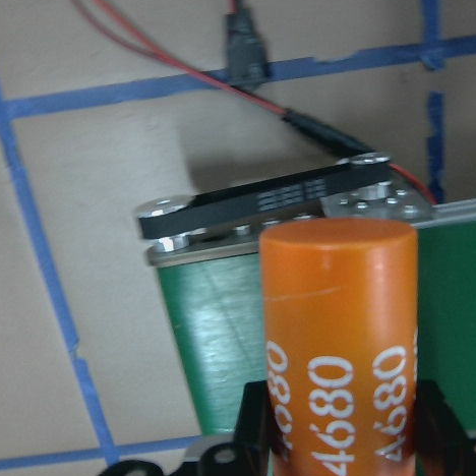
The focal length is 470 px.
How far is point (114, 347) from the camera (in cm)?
31.1
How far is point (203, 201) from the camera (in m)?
0.22
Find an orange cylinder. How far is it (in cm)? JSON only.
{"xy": [336, 329], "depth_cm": 12.3}
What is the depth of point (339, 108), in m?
0.26
